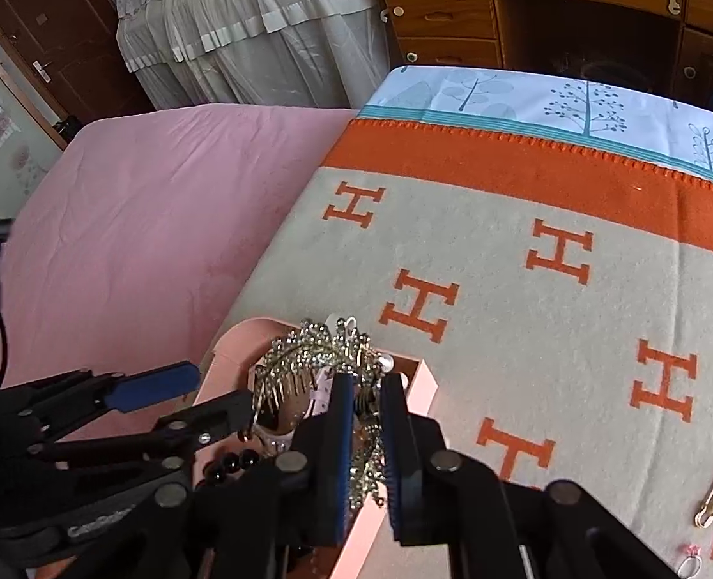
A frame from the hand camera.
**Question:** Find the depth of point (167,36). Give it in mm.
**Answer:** Close to 1299 mm.

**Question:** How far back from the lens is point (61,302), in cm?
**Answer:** Maybe 67.8 cm.

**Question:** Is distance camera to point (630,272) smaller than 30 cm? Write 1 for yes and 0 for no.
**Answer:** 1

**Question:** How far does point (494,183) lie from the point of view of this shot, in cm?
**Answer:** About 29.1 cm.

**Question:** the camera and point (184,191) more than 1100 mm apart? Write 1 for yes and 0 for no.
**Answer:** 0

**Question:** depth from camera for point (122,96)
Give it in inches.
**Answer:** 93.2 in from the camera.

